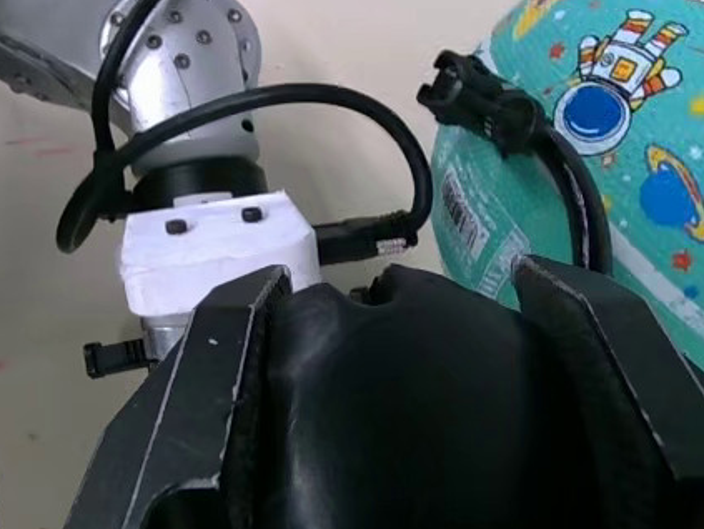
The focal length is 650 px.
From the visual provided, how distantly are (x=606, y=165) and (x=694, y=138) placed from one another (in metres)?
0.022

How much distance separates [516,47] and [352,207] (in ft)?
0.405

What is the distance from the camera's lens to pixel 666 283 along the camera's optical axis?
0.175 metres

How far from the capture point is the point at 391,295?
81 mm

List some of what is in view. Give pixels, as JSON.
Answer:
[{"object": "needle", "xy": [480, 112]}]

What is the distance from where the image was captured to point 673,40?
173mm

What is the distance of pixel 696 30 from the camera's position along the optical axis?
17.2 cm

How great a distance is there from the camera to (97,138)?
0.230m

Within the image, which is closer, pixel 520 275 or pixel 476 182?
pixel 520 275

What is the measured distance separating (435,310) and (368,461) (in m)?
0.021

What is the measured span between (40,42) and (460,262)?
0.168 m

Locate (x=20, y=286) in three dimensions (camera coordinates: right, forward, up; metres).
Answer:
(-0.141, 0.270, -0.009)

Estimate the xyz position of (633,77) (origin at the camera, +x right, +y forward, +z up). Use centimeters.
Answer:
(7.7, 17.5, 5.1)

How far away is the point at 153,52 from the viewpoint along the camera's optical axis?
0.225m

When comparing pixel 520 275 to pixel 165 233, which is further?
pixel 165 233

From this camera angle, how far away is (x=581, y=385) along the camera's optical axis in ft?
0.241

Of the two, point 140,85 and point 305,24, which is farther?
point 305,24

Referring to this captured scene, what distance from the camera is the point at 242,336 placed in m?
0.074
